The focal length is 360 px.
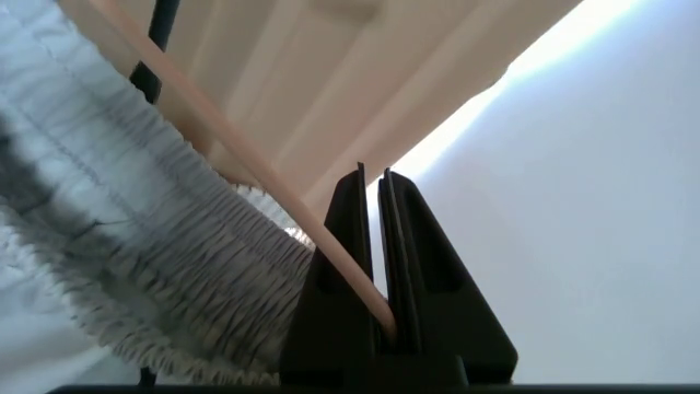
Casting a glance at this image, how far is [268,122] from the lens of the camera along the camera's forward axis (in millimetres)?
962

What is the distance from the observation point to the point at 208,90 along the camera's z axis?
0.78 metres

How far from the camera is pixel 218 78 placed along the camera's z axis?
76.4 centimetres

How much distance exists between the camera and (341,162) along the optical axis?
1116 millimetres
